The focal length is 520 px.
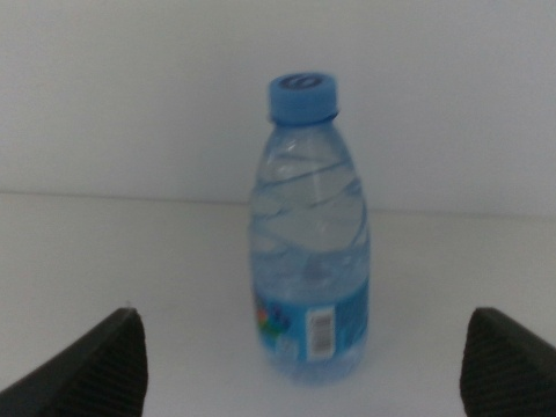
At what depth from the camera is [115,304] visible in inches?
14.85

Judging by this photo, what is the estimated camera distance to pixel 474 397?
0.368ft

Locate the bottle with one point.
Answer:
[311,232]

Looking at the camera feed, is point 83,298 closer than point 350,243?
No

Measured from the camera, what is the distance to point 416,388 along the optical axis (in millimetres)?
297

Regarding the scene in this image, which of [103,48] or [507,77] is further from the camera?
[103,48]

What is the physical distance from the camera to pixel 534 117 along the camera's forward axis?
0.391 metres

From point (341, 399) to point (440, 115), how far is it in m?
0.229

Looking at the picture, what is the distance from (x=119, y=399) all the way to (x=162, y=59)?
373 mm

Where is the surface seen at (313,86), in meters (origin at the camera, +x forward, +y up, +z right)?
(0.238, 0.055, 0.016)

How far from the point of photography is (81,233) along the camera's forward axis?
468 millimetres

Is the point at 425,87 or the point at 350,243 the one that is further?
the point at 425,87

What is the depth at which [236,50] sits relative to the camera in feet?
1.363

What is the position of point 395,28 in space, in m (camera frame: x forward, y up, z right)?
(0.380, 0.130, 0.085)

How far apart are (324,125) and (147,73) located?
252 mm

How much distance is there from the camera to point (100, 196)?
0.525 m

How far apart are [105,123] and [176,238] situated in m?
0.126

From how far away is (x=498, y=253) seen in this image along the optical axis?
0.404 metres
